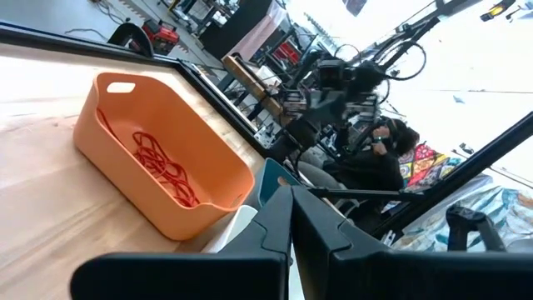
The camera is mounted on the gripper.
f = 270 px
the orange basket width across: 18.0cm.
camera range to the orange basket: 38.7cm.
